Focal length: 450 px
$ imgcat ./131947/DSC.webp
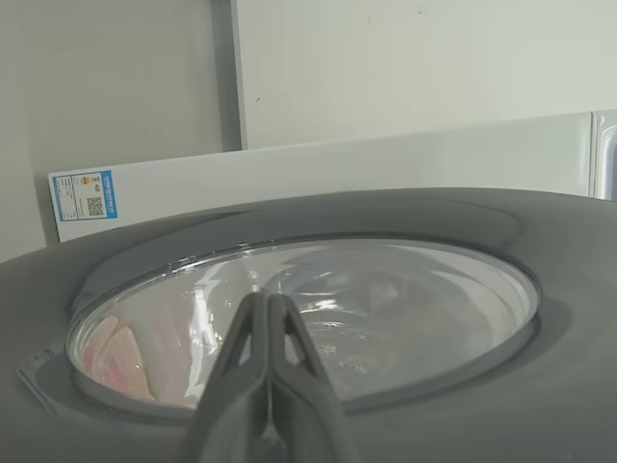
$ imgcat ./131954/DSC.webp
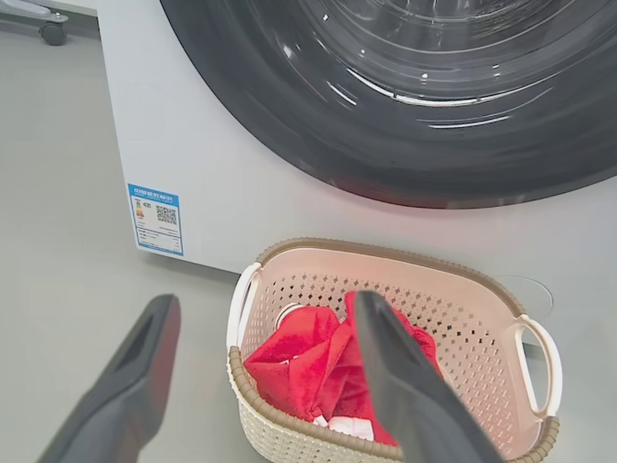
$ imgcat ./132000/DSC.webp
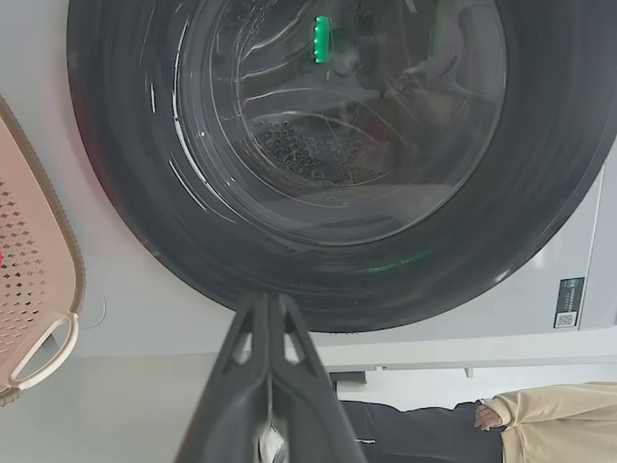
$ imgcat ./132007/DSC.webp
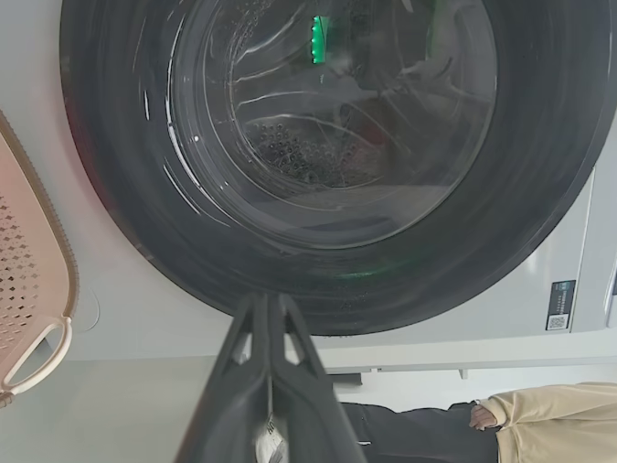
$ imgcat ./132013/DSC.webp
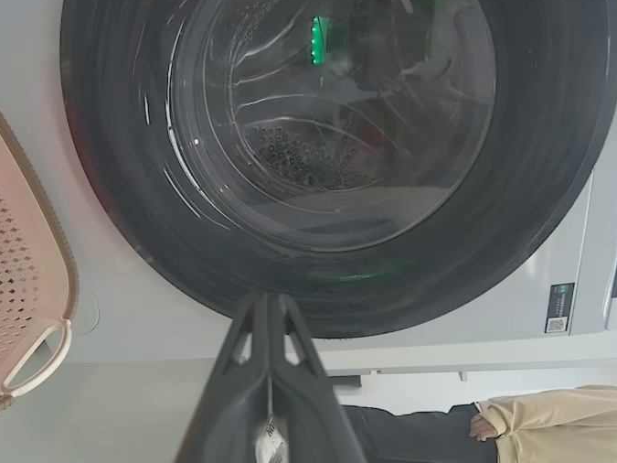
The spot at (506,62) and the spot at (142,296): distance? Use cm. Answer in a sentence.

In the real scene, the spot at (506,62) and the spot at (142,296) are separated by 46.4 centimeters, point to point.

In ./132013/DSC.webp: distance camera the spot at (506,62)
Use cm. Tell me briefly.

The camera depth at the spot at (506,62) is 40.6 centimeters.

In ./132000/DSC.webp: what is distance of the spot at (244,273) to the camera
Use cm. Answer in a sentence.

Looking through the camera, the spot at (244,273) is about 48.0 centimeters away.

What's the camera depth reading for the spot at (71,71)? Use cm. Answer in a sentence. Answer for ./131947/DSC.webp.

Looking through the camera, the spot at (71,71) is about 66.4 centimeters away.

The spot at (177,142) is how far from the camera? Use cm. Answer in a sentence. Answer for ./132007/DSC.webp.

The spot at (177,142) appears at a camera distance of 46.0 centimeters.

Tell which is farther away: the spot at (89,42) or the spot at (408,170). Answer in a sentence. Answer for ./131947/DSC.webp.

Of the spot at (89,42) and the spot at (408,170), the camera is farther from the spot at (89,42).

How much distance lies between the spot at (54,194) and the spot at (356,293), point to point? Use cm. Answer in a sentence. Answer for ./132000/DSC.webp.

A straight line from the spot at (54,194) to the spot at (356,293) would be 35.5 centimeters long.

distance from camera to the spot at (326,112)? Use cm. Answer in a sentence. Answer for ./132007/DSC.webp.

From the look of it, the spot at (326,112) is 48.1 centimeters from the camera.

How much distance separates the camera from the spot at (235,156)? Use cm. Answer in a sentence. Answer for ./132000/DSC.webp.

The camera sees the spot at (235,156) at a depth of 49.1 centimeters.

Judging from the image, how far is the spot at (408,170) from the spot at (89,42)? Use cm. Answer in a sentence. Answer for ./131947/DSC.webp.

A string stretched from the spot at (408,170) to the spot at (89,42) would measure 56.7 centimeters.

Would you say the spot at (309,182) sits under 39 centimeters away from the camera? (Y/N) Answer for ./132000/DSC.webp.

N

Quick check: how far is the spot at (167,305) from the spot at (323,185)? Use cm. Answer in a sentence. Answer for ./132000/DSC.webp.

The straight-line distance between the spot at (167,305) and the spot at (323,185) is 25.1 centimeters.

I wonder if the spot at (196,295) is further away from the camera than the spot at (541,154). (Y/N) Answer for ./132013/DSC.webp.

Y

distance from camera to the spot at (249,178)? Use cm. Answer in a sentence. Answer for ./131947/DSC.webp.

Along the camera's viewing axis, the spot at (249,178) is 50.6 centimeters out.

